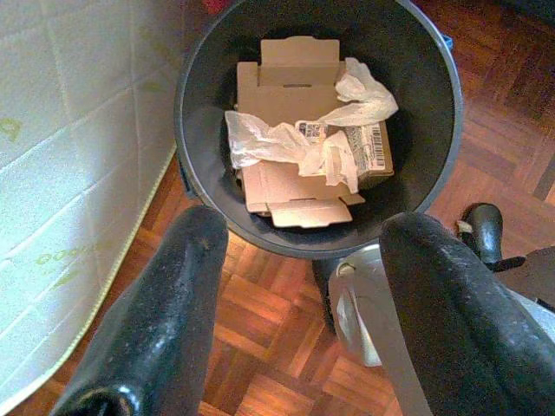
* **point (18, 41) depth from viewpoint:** 10.2 inches.
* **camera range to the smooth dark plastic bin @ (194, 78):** 14.9 inches.
